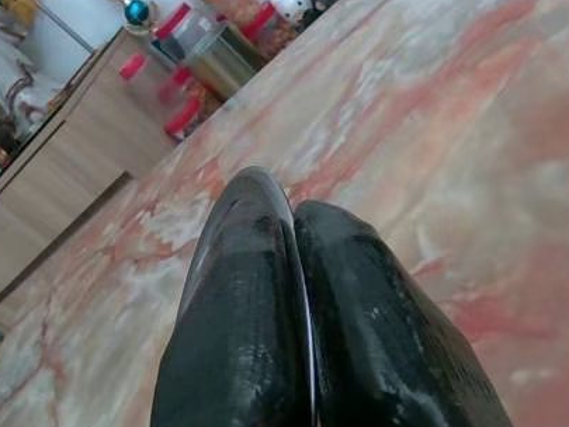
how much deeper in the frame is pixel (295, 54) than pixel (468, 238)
Along the optical axis, pixel (295, 54) is offset behind pixel (468, 238) by 445mm.
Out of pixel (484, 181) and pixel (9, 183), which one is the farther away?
In this photo, of pixel (484, 181) and pixel (9, 183), the more distant one is pixel (9, 183).
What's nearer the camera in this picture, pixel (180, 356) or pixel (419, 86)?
Looking at pixel (180, 356) and pixel (419, 86), what sits nearer the lens is pixel (180, 356).
